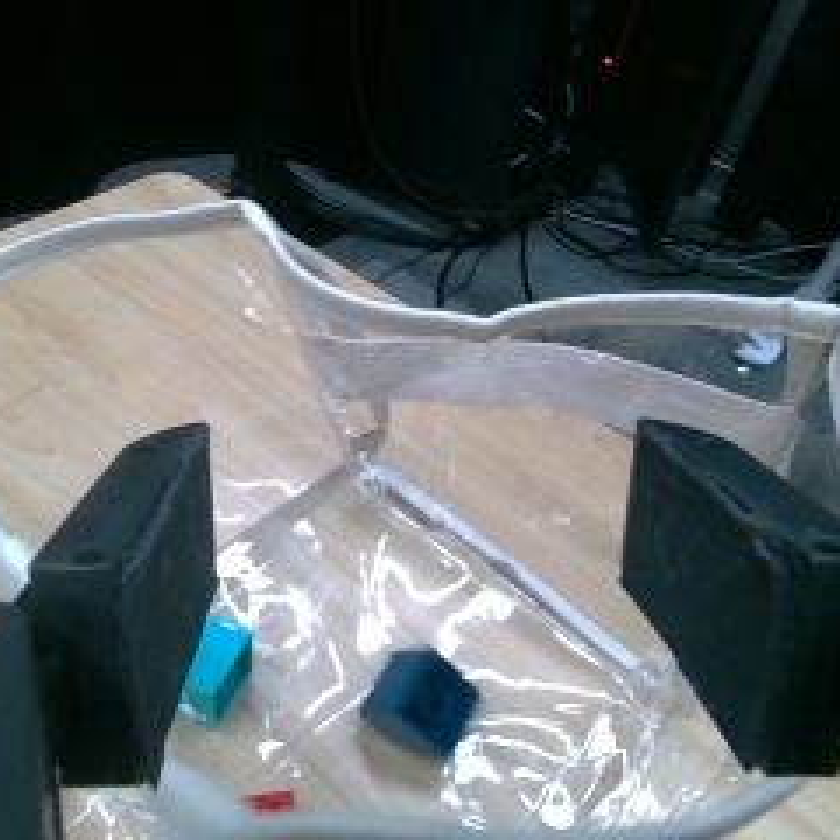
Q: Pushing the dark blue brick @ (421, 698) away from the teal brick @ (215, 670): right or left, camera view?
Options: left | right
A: right
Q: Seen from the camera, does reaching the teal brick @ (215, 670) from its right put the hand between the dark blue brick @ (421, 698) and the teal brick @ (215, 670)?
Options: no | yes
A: yes
